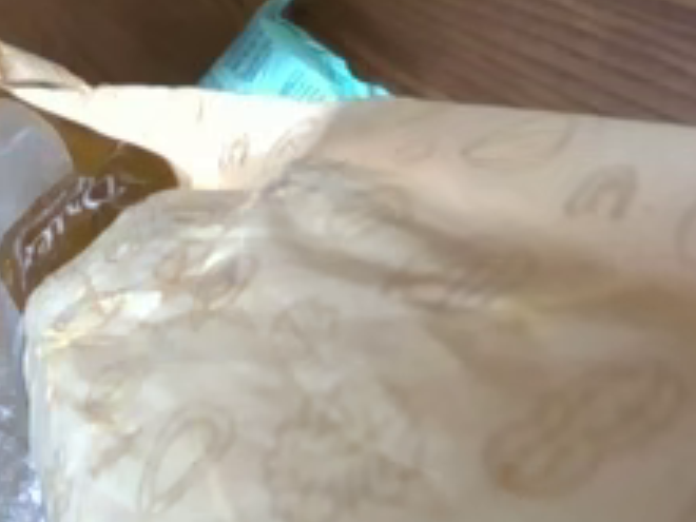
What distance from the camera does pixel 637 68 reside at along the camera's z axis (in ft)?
1.184

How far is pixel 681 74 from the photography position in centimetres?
35.3

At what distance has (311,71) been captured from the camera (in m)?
0.386

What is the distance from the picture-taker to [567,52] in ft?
1.223

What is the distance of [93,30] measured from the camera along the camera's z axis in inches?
19.14

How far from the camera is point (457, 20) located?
1.294 feet

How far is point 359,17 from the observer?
41.5 centimetres

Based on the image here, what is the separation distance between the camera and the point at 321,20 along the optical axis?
42.3cm
